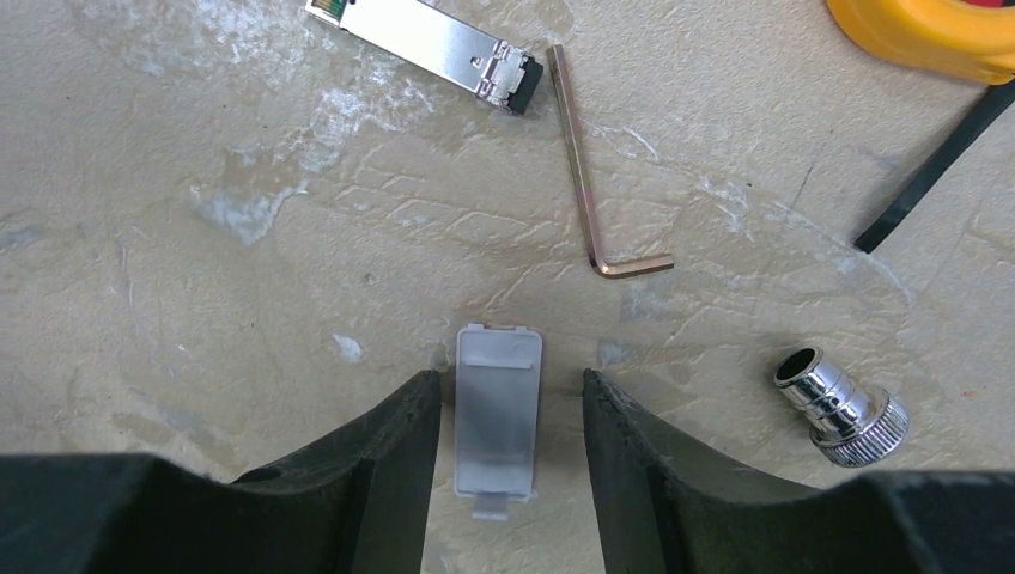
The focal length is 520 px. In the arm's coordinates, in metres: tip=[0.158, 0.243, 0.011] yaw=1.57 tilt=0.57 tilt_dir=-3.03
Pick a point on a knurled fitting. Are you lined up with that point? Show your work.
Knurled fitting: at (857, 417)
Spot straight below the gripper: (511, 382)
Offset right in the picture: about 0.092 m
Offset up in the picture: about -0.002 m
Picture right, in the arm's axes = (cos(yaw), sin(yaw)) = (cos(1.57), sin(1.57)) = (0.001, 1.000)
Picture up, in the arm's axes = (-sin(yaw), cos(yaw)) = (-1.000, 0.001)
Move = offset right * picture right + offset up * picture up = 0.092 * (0.001, 1.000) + (-0.002) * (-1.000, 0.001) = (0.002, 0.092) m
Goal = tip + move = (0.158, 0.243) + (0.002, 0.092) = (0.160, 0.335) m
Length of the move = sqrt(0.002^2 + 0.092^2) = 0.092 m
Lined up (within 0.02 m)? 0.092 >= 0.02, so no
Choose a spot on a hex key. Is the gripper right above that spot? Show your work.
Hex key: at (621, 269)
Spot straight below the gripper: (511, 382)
Offset right in the picture: about 0.030 m
Offset up in the picture: about 0.034 m
Picture right, in the arm's axes = (cos(yaw), sin(yaw)) = (cos(1.57), sin(1.57)) = (0.001, 1.000)
Picture up, in the arm's axes = (-sin(yaw), cos(yaw)) = (-1.000, 0.001)
Move = offset right * picture right + offset up * picture up = 0.030 * (0.001, 1.000) + 0.034 * (-1.000, 0.001) = (-0.034, 0.030) m
Goal = tip + move = (0.158, 0.243) + (-0.034, 0.030) = (0.124, 0.273) m
Length of the move = sqrt((-0.034)^2 + 0.030^2) = 0.045 m
Lined up (within 0.02 m)? 0.045 >= 0.02, so no
